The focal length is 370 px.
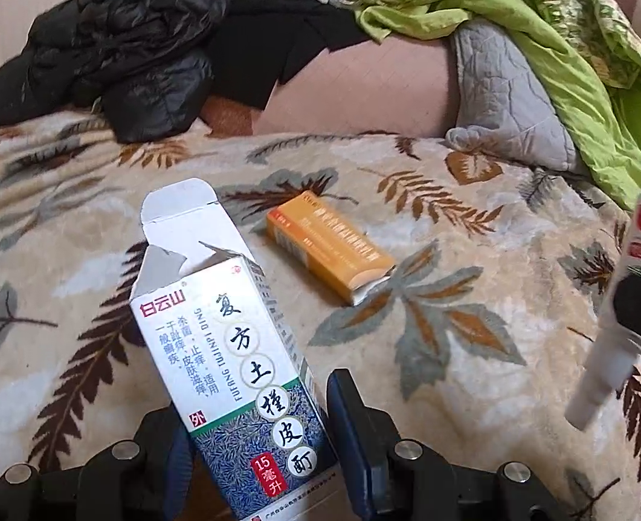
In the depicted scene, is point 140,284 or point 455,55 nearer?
point 140,284

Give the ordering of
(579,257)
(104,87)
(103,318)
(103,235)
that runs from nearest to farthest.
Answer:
(103,318) → (103,235) → (579,257) → (104,87)

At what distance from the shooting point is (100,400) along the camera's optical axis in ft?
0.500

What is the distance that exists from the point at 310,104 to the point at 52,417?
558 mm

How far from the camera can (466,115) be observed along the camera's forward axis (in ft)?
1.938

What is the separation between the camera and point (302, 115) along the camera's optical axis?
1.884ft

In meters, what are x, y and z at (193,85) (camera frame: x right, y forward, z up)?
(-0.175, 0.479, 0.258)

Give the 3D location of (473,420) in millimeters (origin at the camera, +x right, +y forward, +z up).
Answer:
(85, 176, -83)

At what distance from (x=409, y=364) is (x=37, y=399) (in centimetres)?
20.7

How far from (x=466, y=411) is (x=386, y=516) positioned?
5.54 inches

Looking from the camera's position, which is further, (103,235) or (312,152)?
(312,152)

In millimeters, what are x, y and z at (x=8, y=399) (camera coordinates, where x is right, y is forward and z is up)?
(-167, 139, -74)

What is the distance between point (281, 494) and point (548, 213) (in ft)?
1.589

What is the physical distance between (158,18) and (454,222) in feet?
1.628

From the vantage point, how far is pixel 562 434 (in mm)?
168

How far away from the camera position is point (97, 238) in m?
0.260

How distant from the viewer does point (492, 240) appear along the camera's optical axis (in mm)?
339

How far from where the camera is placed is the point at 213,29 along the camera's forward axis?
490mm

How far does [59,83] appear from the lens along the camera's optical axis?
41.5 cm

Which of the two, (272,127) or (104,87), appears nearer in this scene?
(104,87)

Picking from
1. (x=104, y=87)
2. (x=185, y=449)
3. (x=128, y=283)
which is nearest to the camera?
(x=185, y=449)

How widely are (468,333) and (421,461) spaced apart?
180mm

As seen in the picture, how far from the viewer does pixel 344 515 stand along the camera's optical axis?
8.5 centimetres
